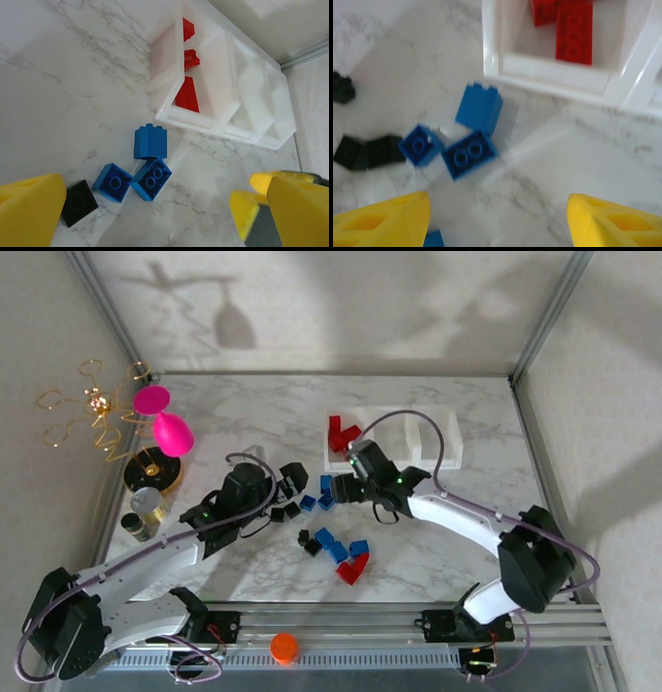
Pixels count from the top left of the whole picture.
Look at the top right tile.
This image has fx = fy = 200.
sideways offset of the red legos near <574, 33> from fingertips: 2.7in to the right
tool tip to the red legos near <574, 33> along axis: 5.2in
